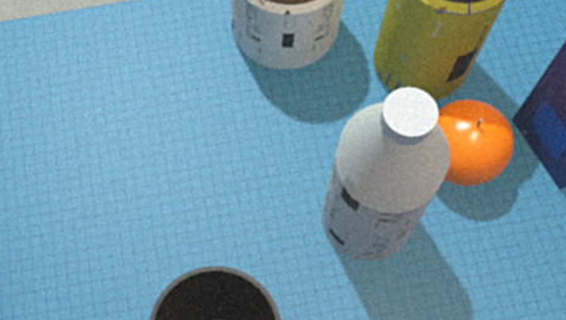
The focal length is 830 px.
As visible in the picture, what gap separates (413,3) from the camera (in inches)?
22.36

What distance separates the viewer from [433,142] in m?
0.50

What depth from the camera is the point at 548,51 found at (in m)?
0.70

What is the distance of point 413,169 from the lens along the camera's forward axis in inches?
19.54

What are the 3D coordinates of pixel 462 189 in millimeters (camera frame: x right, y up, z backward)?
(135, -22, -653)

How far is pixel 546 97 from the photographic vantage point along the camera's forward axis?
61.5cm

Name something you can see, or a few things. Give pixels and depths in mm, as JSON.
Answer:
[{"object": "bottle", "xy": [385, 175], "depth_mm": 499}]

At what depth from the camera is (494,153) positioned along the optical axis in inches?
23.93

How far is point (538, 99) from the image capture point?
2.058ft

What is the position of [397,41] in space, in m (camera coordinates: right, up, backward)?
(0.083, 0.086, -0.618)

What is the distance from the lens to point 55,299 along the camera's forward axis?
604mm
